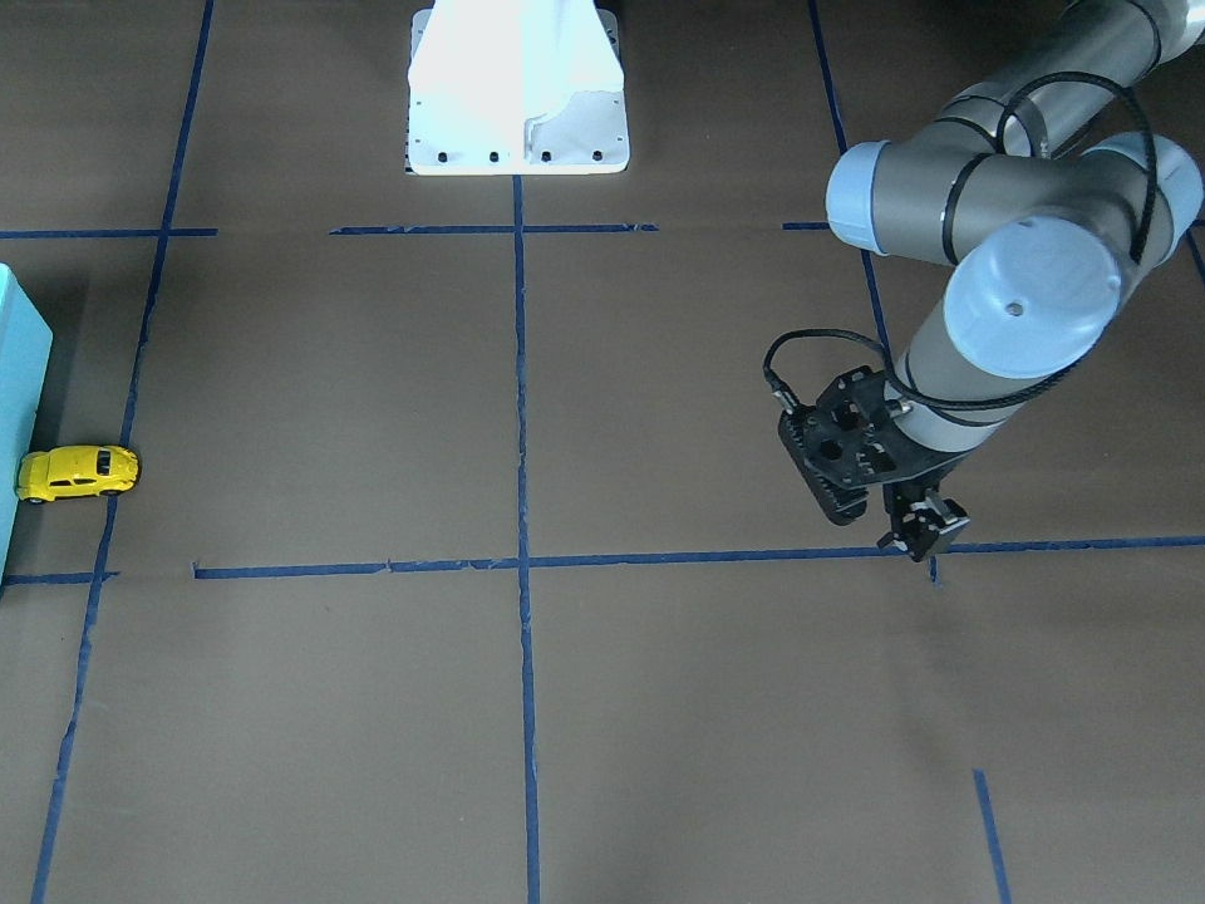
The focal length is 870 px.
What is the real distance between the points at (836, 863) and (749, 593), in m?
0.241
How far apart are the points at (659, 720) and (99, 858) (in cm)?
48.4
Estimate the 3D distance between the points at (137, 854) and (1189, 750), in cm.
92.5
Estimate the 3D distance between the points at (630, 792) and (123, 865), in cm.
42.5
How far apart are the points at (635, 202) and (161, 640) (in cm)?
68.6
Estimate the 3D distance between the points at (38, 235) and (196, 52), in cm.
30.8
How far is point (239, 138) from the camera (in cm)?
103.1
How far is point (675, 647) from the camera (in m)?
0.807
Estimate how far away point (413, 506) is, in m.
0.853
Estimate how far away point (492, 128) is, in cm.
103.7
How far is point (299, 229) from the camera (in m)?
0.984
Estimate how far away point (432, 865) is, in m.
0.726
